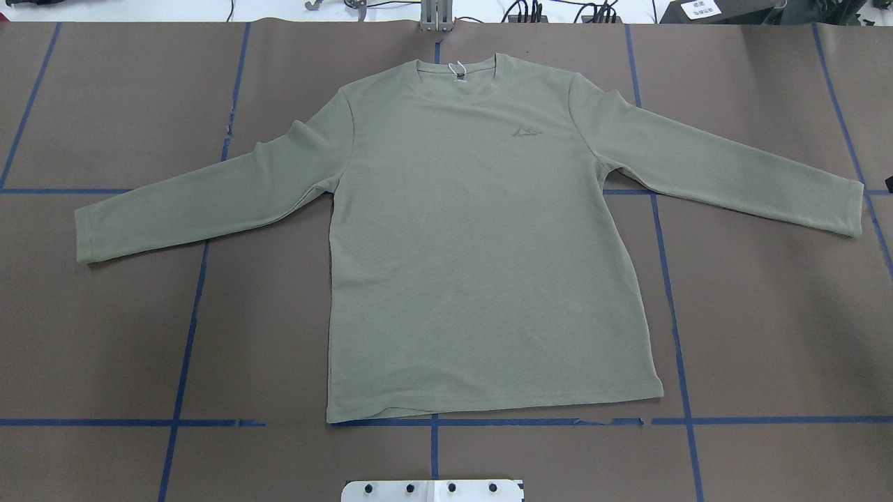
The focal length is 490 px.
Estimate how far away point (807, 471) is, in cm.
73.8
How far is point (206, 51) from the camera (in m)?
1.008
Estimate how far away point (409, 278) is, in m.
0.833
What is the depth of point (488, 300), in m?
0.824
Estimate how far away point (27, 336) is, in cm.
79.0
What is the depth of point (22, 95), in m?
0.958
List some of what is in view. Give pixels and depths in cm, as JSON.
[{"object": "aluminium frame post", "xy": [435, 15], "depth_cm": 99.2}]
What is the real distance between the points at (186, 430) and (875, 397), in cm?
108.8
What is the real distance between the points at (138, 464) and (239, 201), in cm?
44.6
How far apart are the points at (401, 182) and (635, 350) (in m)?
0.499
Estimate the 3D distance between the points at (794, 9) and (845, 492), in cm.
104.0
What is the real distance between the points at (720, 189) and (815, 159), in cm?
21.1
